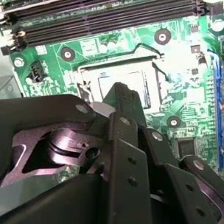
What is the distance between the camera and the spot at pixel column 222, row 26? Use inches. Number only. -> 8.2
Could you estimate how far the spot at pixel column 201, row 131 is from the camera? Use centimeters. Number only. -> 25.7
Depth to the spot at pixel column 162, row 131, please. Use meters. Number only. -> 0.262
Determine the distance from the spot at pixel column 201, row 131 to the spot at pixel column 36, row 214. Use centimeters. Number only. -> 21.3
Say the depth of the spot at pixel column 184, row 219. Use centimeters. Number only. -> 8.0
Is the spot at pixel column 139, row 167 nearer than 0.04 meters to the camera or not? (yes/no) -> no
